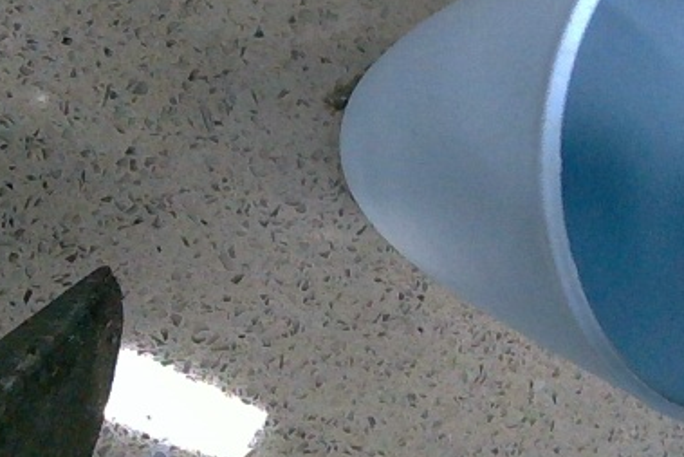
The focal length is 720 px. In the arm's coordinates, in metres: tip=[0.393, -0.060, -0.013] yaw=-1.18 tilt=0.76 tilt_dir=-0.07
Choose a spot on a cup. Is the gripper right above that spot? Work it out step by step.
Cup: at (497, 177)
Where the gripper would land: (253, 284)
Error right in the picture ≈ 0.004 m
Error up in the picture ≈ 0.016 m
Picture right, in the arm's axes = (cos(yaw), sin(yaw)) = (cos(-1.18), sin(-1.18)) = (0.381, -0.925)
Picture up, in the arm's axes = (-sin(yaw), cos(yaw)) = (0.925, 0.381)
Move = error right × picture right + error up × picture up = 0.004 × (0.381, -0.925) + 0.016 × (0.925, 0.381) = (0.016, 0.002) m
New position = tip + move = (0.393, -0.060) + (0.016, 0.002) = (0.409, -0.058) m
Length of the move = √(0.016² + 0.002²) = 0.016 m
Lined up (within 0.02 m)? 0.016 < 0.02, so yes
